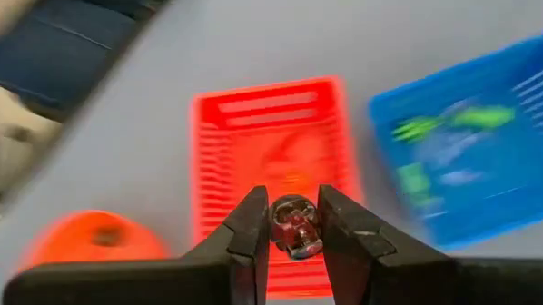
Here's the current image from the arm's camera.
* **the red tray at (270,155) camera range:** 0.272m.
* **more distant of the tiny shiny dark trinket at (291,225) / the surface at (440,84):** The surface at (440,84).
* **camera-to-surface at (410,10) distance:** 0.294m.
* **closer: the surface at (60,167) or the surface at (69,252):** The surface at (69,252).
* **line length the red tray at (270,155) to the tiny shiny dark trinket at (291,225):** 0.177m.
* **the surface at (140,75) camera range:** 0.310m.
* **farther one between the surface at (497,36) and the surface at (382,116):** The surface at (497,36).
